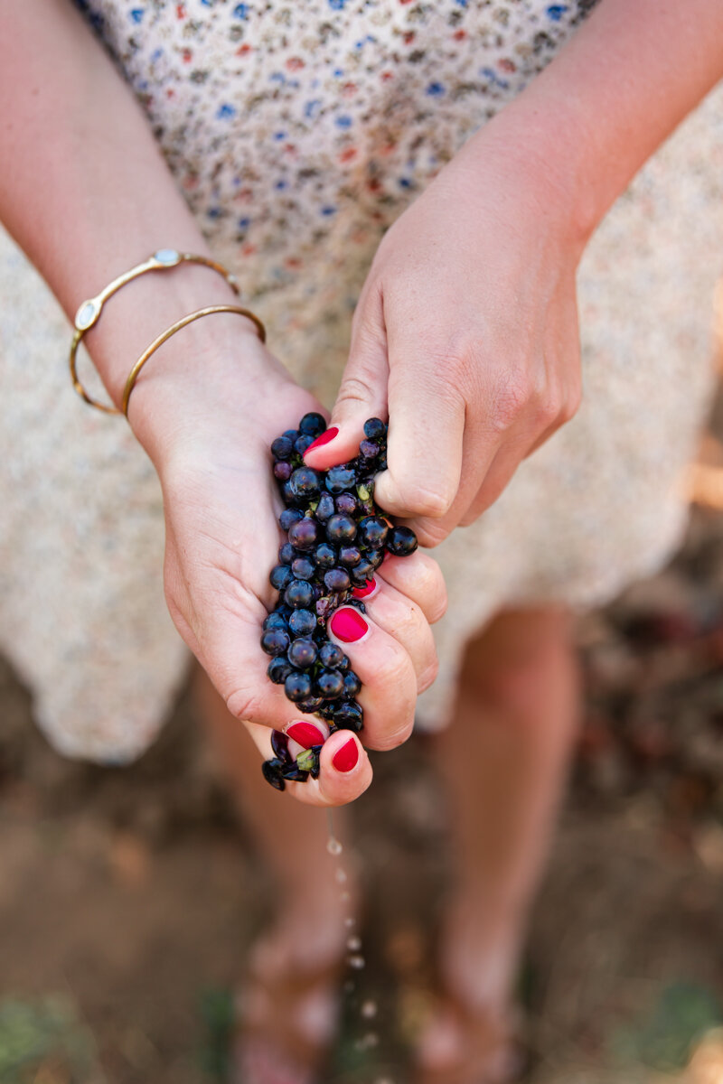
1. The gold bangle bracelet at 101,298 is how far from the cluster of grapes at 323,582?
Somewhere around 138 millimetres.
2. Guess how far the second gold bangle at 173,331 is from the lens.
Its depth is about 527 millimetres.
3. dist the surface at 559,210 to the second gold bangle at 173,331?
It's about 147 millimetres.
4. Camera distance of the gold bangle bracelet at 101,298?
It's about 530 millimetres away.
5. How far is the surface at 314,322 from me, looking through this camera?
It's roughly 658 millimetres from the lens.
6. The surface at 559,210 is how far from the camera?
521 millimetres, roughly.
